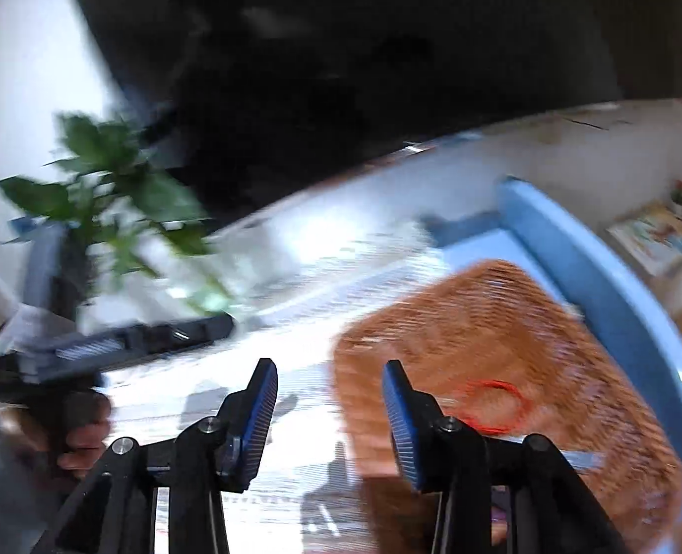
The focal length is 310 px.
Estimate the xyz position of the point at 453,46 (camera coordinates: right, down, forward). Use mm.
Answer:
(108, -217, 212)

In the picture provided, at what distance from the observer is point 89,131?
0.220 m

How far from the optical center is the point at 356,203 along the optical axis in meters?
0.429

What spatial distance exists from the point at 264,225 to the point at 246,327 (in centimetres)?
15.9

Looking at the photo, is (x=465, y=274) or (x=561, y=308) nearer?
(x=561, y=308)

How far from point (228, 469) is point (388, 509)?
0.148 meters

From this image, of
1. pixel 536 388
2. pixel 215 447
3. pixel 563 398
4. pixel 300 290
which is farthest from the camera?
pixel 300 290

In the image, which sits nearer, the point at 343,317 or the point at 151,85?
the point at 151,85

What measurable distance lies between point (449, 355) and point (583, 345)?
0.425ft

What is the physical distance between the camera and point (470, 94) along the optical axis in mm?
241

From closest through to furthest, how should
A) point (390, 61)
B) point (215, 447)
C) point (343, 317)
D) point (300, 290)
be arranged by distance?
point (215, 447), point (390, 61), point (343, 317), point (300, 290)

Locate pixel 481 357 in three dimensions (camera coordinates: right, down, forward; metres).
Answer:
(0.129, 0.073, 0.252)

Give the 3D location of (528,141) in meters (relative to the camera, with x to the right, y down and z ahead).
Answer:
(0.280, -0.204, 0.359)

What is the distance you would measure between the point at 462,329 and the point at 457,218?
0.226 meters

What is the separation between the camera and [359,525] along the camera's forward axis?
0.614 ft

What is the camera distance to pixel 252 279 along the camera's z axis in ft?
1.663

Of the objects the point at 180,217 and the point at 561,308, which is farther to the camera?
the point at 180,217

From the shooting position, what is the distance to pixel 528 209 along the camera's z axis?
0.299 m

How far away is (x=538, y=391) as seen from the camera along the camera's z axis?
202 mm

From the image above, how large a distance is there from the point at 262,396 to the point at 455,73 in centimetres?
30.3

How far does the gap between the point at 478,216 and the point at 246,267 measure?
38.1 cm

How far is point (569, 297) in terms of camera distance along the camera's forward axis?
0.845 ft

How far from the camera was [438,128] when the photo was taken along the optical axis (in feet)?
0.868
